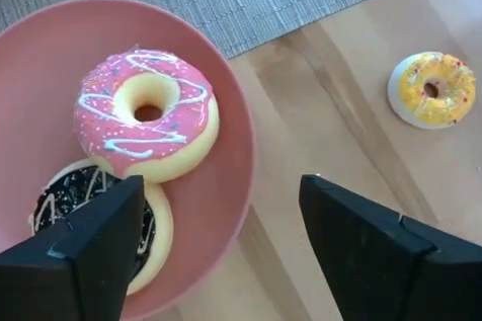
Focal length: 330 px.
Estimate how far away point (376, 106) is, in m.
0.219
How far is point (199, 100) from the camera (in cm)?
18.2
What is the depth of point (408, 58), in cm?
20.9
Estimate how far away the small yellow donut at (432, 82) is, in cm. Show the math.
True size ≈ 4.7 cm
Edges: (431, 52), (431, 128)
Size in pixels = 128 - 52 = 76 px
Depth = focal length × true size / size in pixels = 330 × 4.7 / 76 = 20.4 cm
